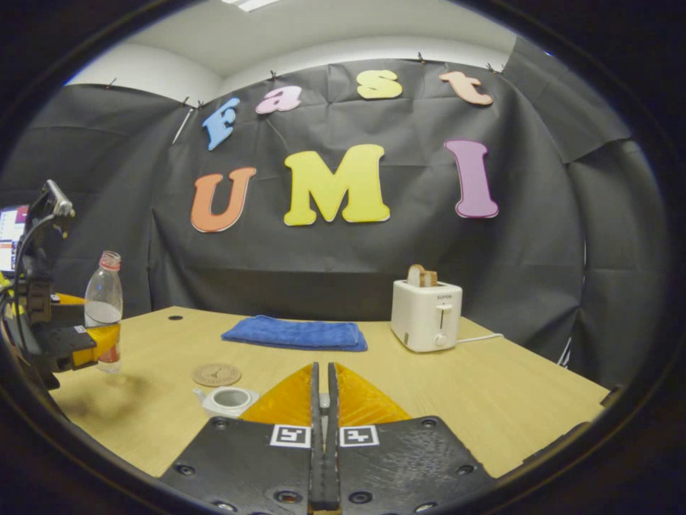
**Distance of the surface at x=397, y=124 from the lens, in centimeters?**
71.8 centimeters

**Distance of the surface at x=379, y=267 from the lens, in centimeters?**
69.3 centimeters

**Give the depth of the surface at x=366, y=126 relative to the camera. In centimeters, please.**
74.8 centimeters

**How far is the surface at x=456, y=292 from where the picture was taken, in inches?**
17.3 inches

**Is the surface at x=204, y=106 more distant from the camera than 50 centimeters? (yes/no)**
yes

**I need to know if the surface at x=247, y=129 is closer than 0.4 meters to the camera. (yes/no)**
no

